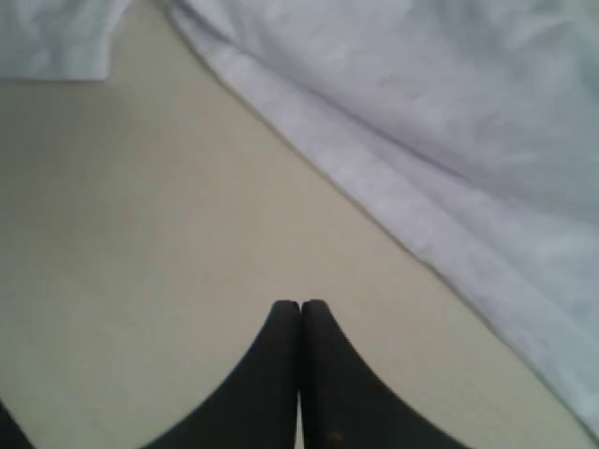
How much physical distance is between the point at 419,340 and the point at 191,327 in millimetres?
114

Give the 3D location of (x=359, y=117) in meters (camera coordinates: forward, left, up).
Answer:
(0.252, -0.034, 0.049)

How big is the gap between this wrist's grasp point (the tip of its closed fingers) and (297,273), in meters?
0.115

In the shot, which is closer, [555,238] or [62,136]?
[555,238]

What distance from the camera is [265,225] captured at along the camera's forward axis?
0.245 meters

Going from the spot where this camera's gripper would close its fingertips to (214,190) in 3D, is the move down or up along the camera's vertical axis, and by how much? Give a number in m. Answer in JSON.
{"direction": "up", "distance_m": 0.043}

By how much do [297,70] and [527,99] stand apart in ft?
0.409

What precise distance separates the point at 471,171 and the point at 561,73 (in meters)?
0.076

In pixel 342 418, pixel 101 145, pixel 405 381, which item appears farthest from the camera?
pixel 101 145

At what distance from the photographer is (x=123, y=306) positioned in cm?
24.7

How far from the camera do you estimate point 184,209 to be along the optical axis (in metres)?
0.256

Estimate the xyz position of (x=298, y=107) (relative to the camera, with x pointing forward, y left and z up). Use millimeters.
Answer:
(263, 0, 57)

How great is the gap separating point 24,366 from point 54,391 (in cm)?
2.3

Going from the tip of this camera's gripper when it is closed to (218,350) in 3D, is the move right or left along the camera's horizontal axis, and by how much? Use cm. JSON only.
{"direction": "left", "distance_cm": 4.1}

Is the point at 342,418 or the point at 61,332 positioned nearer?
the point at 342,418

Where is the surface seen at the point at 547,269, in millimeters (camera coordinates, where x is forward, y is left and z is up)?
(210, -112, -28)

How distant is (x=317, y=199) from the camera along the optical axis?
0.805 ft

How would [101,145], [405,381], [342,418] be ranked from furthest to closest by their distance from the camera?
1. [101,145]
2. [405,381]
3. [342,418]

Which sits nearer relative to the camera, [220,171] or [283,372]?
[283,372]

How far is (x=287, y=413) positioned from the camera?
70 millimetres

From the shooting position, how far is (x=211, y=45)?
0.285m

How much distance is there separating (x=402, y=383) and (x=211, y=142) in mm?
162

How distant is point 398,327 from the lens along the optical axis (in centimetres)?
22.0

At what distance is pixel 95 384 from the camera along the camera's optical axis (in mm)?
237

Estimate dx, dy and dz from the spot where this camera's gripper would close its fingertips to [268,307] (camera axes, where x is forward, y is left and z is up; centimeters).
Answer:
(11.4, 1.7, -1.7)

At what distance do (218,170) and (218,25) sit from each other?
9.2cm

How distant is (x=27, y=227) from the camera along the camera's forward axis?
27.0cm
